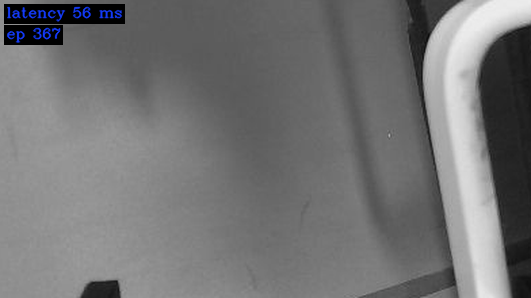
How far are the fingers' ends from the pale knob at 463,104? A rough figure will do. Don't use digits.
Six centimetres
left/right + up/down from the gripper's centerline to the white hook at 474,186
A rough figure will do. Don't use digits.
Right by four centimetres and up by three centimetres
